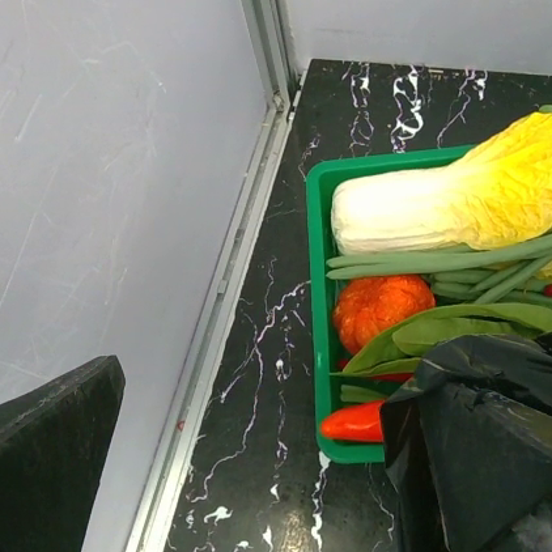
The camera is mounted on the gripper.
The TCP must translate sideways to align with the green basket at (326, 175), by 4.7 cm right.
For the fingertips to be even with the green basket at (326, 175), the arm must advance 28.3 cm.
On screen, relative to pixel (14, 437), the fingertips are higher.
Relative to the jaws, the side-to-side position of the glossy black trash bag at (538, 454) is 4.5 cm right.
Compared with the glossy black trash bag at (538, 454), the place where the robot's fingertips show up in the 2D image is higher.
